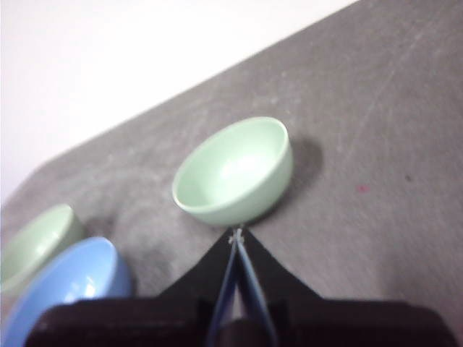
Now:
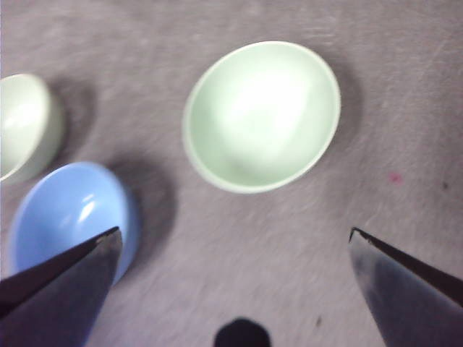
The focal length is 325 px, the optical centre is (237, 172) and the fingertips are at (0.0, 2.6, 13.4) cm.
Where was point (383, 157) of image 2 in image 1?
[348, 179]
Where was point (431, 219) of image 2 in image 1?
[405, 204]
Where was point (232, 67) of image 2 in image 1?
[214, 152]
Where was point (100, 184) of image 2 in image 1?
[99, 258]
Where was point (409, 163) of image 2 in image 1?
[370, 175]
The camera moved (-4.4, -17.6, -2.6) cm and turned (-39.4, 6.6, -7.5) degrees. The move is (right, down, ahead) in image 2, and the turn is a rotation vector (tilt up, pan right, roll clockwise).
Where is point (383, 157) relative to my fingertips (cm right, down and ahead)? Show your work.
Match in image 1: (348, 179)
Lens distortion: small
With the camera's turn undone = (348, 179) rotated by (39.4, -6.6, 7.5) degrees = (343, -60)
Parallax in y = -60 - 157 = -217 px
Pixels from centre = -60 - 172 = -232 px
Depth = (focal length * move down - pixels from centre * move ahead) / parallax = (325 * (-17.6) - (-232) * (-2.6)) / (-217) = (-5720 - 603.2) / (-217) = -6323.2 / (-217) = 29.1 cm
Right of the camera = (x - centre x) * depth / focal length = (383 - 237) * 29.1 / 325 = 13.1 cm
Down from the camera = (y - centre y) * depth / focal length = (157 - 172) * 29.1 / 325 = -1.3 cm
From the fingertips = (right, down, depth) - fingertips = (13.1, -1.3, 29.1) - (0.0, 2.6, 13.4) = (13.1, -3.9, 15.7) cm
Would closing now pinch that exact spot? no
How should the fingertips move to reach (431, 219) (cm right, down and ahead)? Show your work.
Match in image 1: (405, 204)
Lens distortion: small
With the camera's turn undone = (405, 204) rotated by (39.4, -6.6, 7.5) degrees = (392, -15)
Parallax in y = -15 - 219 = -234 px
Pixels from centre = -15 - 172 = -187 px
Depth = (focal length * move down - pixels from centre * move ahead) / parallax = (325 * (-17.6) - (-187) * (-2.6)) / (-234) = (-5720 - 486.2) / (-234) = -6206.2 / (-234) = 26.5 cm
Right of the camera = (x - centre x) * depth / focal length = (431 - 237) * 26.5 / 325 = 15.8 cm
Down from the camera = (y - centre y) * depth / focal length = (219 - 172) * 26.5 / 325 = 3.8 cm
From the fingertips = (right, down, depth) - fingertips = (15.8, 3.8, 26.5) - (0.0, 2.6, 13.4) = (15.8, 1.2, 13.1) cm
Would closing now pinch that exact spot? no
